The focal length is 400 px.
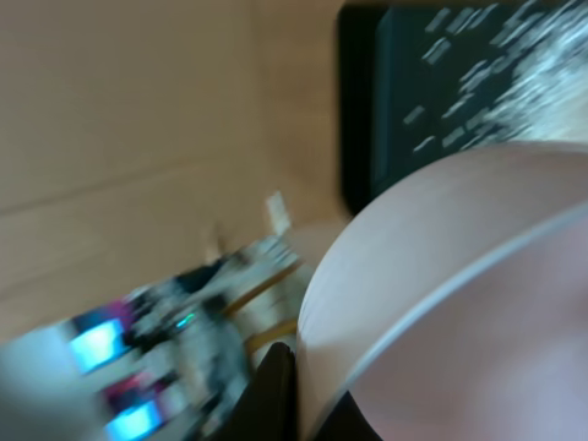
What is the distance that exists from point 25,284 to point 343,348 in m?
0.481

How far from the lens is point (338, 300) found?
80mm

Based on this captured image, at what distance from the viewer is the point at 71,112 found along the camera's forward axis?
40.5 centimetres

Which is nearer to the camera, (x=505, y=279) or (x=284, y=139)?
(x=505, y=279)

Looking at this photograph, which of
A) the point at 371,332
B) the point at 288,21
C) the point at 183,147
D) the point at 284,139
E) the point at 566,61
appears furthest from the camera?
the point at 284,139

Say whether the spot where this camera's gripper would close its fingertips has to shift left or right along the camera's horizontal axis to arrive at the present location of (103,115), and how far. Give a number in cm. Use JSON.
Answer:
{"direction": "left", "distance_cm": 20.3}

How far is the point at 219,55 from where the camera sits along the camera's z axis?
47.8 centimetres

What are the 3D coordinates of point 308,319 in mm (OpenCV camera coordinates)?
(3, 22, 87)

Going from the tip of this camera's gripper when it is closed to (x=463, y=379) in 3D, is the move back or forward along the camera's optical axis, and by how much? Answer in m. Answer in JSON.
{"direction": "forward", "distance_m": 0.035}

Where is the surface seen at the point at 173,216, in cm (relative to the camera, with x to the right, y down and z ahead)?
(-15.5, -0.5, 51.4)

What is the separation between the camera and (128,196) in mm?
470

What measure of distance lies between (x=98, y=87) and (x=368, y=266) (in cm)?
42.3

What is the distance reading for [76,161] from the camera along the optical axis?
0.424 metres

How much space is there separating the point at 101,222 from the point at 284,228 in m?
0.268

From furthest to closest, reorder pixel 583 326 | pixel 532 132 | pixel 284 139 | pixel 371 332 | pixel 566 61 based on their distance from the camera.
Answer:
pixel 284 139 → pixel 532 132 → pixel 566 61 → pixel 583 326 → pixel 371 332

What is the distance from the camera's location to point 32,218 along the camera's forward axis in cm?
41.7

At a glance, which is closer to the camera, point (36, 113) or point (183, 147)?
point (36, 113)

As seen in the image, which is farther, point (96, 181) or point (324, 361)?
point (96, 181)

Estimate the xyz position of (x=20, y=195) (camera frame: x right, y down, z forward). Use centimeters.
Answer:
(-27.8, -2.5, 40.4)

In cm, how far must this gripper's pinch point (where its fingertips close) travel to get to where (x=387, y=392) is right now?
4.5

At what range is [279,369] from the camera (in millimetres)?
78

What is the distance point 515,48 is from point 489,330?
19.3 cm

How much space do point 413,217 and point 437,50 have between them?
252 millimetres

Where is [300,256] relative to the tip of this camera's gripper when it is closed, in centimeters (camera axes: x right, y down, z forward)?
(1.0, 2.1, 51.6)

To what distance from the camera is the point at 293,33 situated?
1.421 feet

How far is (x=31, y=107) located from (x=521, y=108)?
1.382 feet

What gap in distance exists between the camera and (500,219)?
0.203ft
